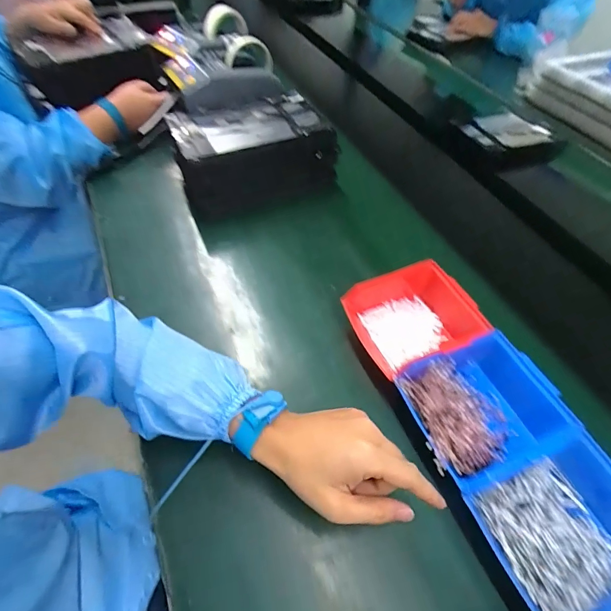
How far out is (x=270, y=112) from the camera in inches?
23.55

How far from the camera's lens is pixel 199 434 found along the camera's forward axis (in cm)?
31.5

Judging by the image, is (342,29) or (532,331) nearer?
(532,331)

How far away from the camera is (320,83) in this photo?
101.6cm

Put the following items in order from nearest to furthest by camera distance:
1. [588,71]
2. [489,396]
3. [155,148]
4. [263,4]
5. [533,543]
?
[533,543]
[489,396]
[155,148]
[588,71]
[263,4]

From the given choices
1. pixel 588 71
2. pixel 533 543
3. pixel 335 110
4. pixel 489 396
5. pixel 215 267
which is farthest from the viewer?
pixel 335 110

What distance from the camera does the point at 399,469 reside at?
0.272 metres

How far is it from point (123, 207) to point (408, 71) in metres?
1.272

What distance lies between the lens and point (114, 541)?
0.410 metres

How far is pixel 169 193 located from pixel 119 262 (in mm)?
166

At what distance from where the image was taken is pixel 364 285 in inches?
17.24

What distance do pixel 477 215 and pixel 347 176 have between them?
1.118 ft

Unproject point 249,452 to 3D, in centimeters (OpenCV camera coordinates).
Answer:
(-4.8, 12.7, 30.6)

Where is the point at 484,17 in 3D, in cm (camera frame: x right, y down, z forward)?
(61.5, -99.0, 121.4)

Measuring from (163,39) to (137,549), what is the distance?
2.745 ft

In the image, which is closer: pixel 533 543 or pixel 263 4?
pixel 533 543

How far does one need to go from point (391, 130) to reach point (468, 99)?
1.888ft

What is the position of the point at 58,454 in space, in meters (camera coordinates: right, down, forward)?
(-0.415, 0.250, 0.593)

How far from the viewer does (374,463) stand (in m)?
0.269

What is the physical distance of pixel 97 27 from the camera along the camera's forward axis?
702mm

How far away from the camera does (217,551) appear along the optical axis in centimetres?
31.6

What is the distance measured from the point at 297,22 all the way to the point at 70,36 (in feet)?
3.327

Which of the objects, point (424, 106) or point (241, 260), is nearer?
point (241, 260)
